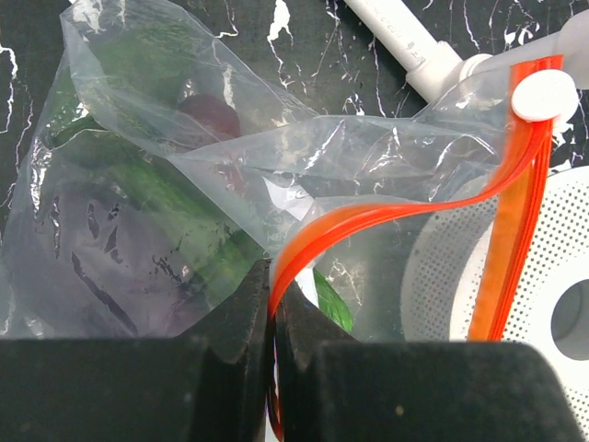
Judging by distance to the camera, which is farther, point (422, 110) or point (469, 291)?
point (422, 110)

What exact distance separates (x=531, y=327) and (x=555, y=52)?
161 millimetres

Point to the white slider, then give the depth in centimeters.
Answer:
(544,95), 12.4 centimeters

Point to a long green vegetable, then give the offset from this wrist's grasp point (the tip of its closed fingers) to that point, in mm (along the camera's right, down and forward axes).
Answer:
[180, 222], offset (-63, -18, 100)

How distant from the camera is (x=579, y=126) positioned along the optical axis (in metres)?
0.322

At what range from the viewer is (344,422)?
0.029 m

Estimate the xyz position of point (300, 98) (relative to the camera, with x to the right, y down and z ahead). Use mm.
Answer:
(4, -85, 275)

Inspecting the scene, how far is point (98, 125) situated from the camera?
0.242 metres

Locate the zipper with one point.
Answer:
(409,210)

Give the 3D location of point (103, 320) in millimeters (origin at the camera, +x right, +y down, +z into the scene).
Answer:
(-126, 66, 255)

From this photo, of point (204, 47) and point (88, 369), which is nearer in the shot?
point (88, 369)

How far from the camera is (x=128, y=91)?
9.58 inches

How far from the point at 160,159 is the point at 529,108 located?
195mm

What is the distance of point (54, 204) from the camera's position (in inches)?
9.64

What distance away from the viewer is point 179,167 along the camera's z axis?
0.233 m

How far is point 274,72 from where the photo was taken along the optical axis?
0.886 ft

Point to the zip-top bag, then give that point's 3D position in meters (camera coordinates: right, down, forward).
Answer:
[115, 231], at (-0.114, 0.007, 0.249)

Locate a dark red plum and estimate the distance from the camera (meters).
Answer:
[210, 114], 0.249 meters

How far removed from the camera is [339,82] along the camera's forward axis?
0.918 feet

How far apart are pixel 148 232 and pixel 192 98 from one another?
8.9 centimetres

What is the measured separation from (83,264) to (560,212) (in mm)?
300

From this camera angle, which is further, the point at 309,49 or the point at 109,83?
the point at 309,49
